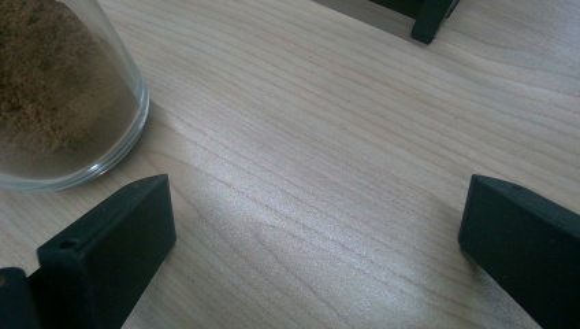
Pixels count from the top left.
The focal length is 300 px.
1. What's the camera's distance to pixel [437, 18]?
14.7cm
2. Pixel [270, 202] is it farther from camera than pixel [90, 51]? (Y/N)
Y
3. What is the direct line distance between pixel [535, 77] and pixel [90, 51]?
20.2cm
4. For the log: distance between pixel [201, 25] and pixel [122, 113]?
8.2cm
5. What depth would a depth sensor at the camera report for pixel [122, 113]?
11.9cm
6. Say the depth of pixel [201, 25].
17.2cm
7. What's the length of the vector from pixel [270, 202] to pixel [571, 148]?
14.0cm
